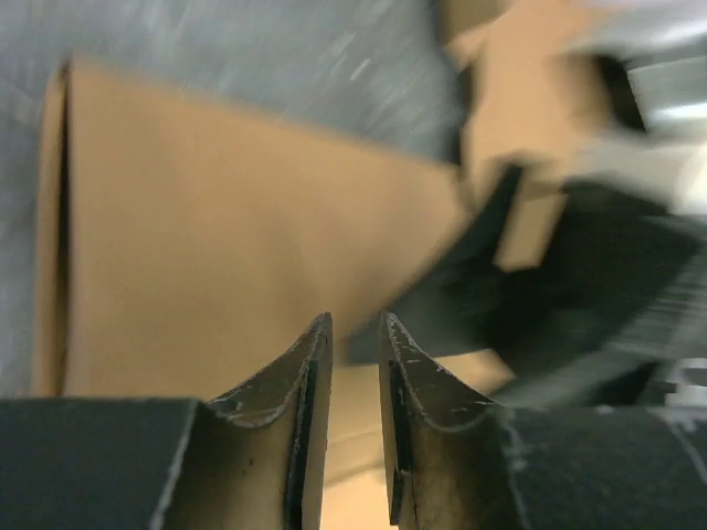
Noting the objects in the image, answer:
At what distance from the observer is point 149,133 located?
24.2cm

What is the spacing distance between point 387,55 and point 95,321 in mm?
326

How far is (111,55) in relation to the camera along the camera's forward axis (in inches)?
9.56

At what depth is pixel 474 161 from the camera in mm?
476

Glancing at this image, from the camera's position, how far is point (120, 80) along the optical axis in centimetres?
24.1

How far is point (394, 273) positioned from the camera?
0.375m

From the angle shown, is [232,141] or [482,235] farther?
[232,141]

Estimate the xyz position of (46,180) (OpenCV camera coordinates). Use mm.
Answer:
(-156, -43, 214)

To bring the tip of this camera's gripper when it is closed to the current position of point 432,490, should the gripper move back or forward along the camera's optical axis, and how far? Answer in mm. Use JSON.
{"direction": "back", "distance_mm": 88}

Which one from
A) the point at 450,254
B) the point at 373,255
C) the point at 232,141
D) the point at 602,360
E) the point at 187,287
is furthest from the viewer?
the point at 373,255

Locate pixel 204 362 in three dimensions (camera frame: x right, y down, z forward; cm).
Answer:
(-9.1, 5.7, 25.3)

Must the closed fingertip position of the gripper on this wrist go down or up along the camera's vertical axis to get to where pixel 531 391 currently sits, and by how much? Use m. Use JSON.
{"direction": "down", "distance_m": 0.024}

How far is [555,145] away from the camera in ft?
2.045

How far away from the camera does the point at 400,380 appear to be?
9.2 cm

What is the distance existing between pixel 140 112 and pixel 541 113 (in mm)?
535

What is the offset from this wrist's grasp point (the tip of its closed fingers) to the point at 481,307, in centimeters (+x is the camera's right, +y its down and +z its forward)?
(6.4, 0.2, 7.1)

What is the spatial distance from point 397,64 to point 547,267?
0.296m

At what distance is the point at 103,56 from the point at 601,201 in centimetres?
26.5

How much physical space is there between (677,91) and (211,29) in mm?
267

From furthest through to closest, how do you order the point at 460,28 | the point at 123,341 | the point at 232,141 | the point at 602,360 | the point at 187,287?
the point at 460,28 → the point at 232,141 → the point at 187,287 → the point at 123,341 → the point at 602,360

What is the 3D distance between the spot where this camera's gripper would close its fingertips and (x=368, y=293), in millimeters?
203

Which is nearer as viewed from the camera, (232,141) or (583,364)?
(583,364)

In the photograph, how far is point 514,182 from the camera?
0.198m

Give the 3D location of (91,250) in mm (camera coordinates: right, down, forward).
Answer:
(-136, -8, 217)

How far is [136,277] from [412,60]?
32.9 cm

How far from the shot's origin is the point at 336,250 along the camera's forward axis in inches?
13.00
